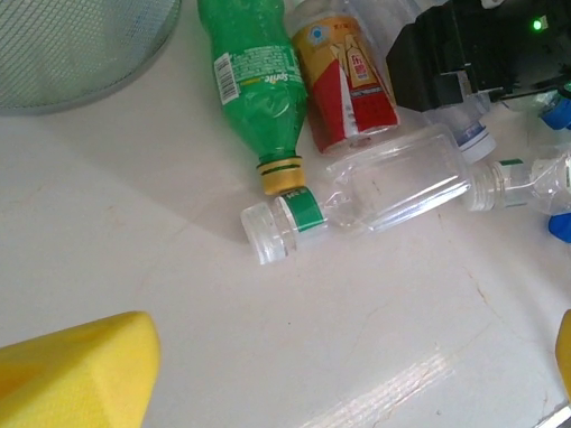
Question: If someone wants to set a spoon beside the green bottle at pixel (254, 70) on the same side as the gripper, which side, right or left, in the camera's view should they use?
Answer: right

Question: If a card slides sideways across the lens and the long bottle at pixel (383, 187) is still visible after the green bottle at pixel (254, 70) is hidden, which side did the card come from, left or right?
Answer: left

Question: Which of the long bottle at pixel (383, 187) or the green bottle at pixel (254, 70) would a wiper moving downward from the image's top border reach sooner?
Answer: the green bottle

